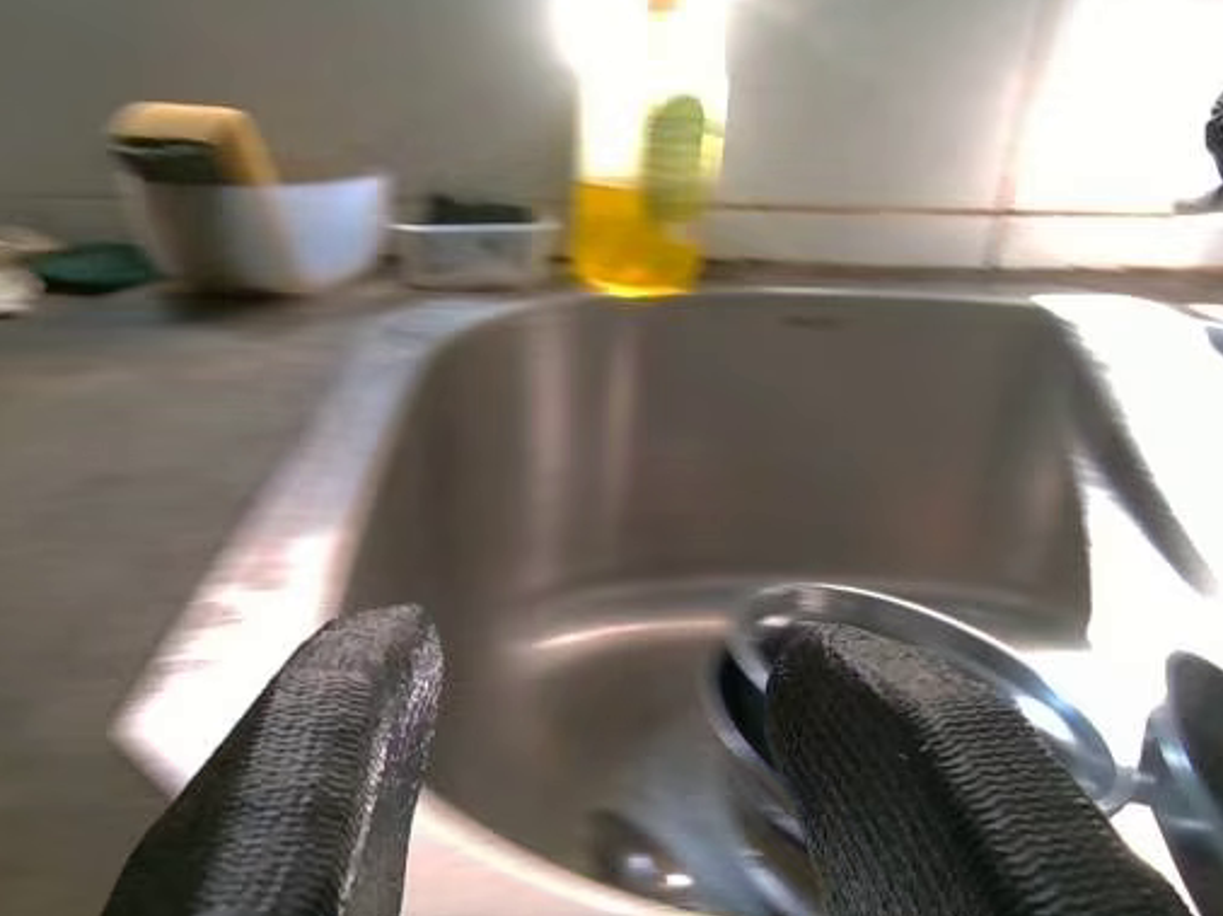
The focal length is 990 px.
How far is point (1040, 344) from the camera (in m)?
0.539
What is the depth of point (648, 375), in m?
0.541
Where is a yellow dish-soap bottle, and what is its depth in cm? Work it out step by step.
Location: (641, 42)
Edge pixels: (578, 140), (721, 140)
Size in pixels = 721 − 578 = 143 px
Real size ≈ 7.4 cm
Depth = focal length × real size ÷ size in pixels = 990 × 7.4 ÷ 143 = 51.2 cm
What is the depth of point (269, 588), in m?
0.232
